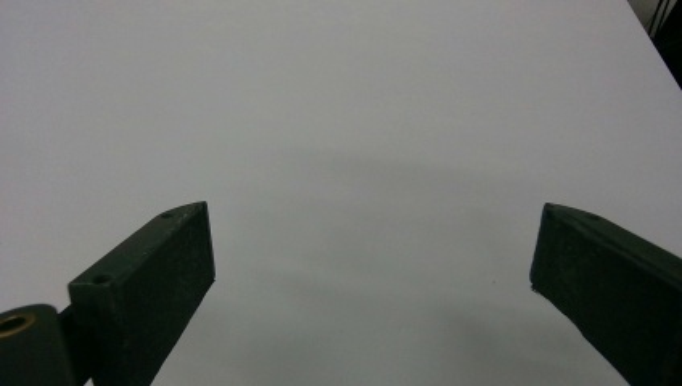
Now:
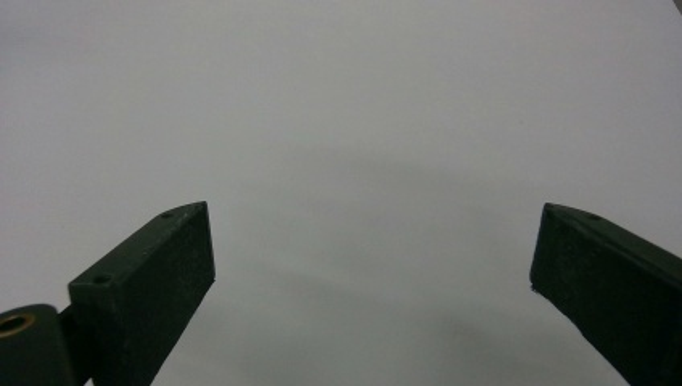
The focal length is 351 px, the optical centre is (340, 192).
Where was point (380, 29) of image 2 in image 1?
[335, 28]
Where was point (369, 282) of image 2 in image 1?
[313, 280]
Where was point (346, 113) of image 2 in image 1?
[297, 112]
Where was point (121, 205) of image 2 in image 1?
[63, 217]
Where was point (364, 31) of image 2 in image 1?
[319, 30]
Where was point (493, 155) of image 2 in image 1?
[442, 146]
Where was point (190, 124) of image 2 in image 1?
[138, 132]
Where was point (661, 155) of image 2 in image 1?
[606, 138]
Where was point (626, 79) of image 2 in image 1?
[574, 66]
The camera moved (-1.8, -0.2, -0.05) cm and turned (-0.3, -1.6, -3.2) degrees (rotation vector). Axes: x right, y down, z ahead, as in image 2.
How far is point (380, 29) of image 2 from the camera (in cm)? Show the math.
Match in image 1: (335, 28)
Lens distortion: small
With the camera's turn undone = (335, 28) rotated by (0.3, 1.6, 3.2) degrees = (354, 26)
Disparity in x = 354 − 380 = -26 px
Pixels from centre = 354 − 340 = 14 px
Depth = (focal length × move right − pixels from centre × move ahead) ÷ disparity = (351 × (-1.8) − 14 × (-0.05)) ÷ (-26) = (-631.8 − (-0.7)) ÷ (-26) = -631.1 ÷ (-26) = 24.3 cm
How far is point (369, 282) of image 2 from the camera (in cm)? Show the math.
Match in image 1: (313, 280)
Lens distortion: small
With the camera's turn undone = (313, 280) rotated by (0.3, 1.6, 3.2) degrees = (318, 277)
Disparity in x = 318 − 369 = -51 px
Pixels from centre = 318 − 340 = -22 px
Depth = (focal length × move right − pixels from centre × move ahead) ÷ disparity = (351 × (-1.8) − (-22) × (-0.05)) ÷ (-51) = (-631.8 − 1.1) ÷ (-51) = -632.9 ÷ (-51) = 12.4 cm
